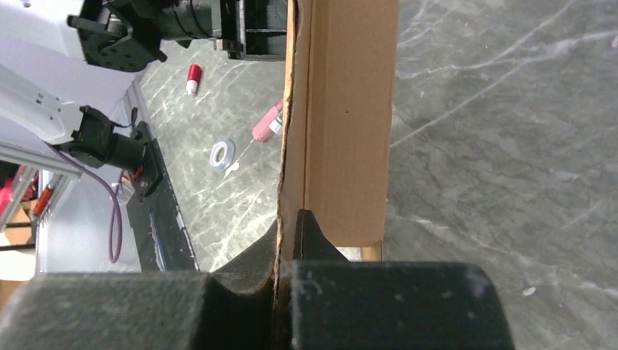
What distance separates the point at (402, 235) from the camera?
~11.3 inches.

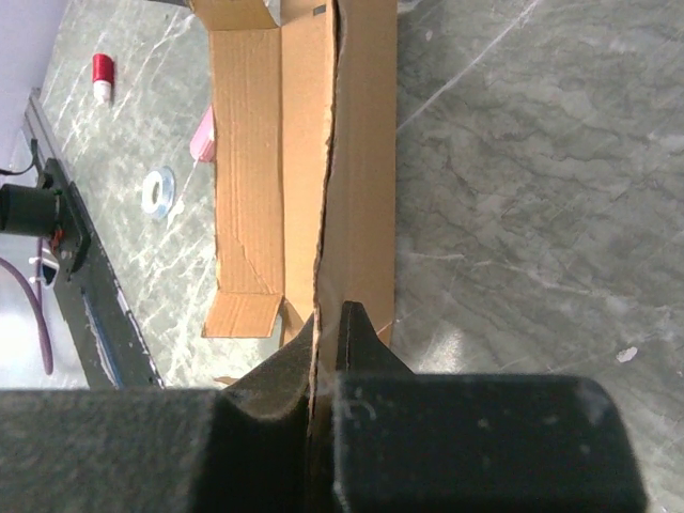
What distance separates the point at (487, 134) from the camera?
~8.8 inches.

